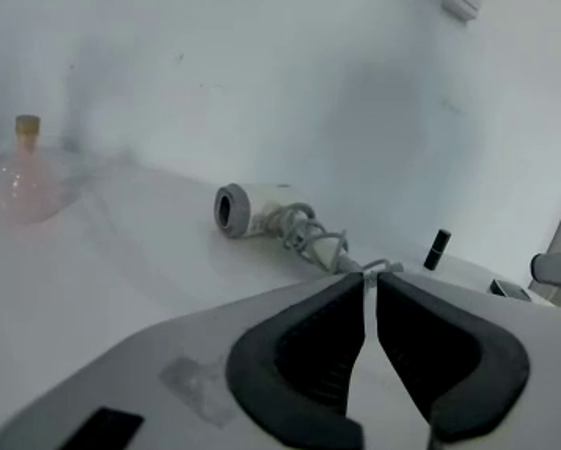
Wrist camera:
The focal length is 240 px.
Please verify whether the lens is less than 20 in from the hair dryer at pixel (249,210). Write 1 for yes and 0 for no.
1

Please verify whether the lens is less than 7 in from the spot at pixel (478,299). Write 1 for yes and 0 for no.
1

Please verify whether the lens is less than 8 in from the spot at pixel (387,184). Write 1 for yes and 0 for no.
0

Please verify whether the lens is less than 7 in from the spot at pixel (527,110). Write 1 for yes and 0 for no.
0

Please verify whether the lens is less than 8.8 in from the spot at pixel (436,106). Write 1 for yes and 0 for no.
0

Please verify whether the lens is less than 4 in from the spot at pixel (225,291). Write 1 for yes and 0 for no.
0

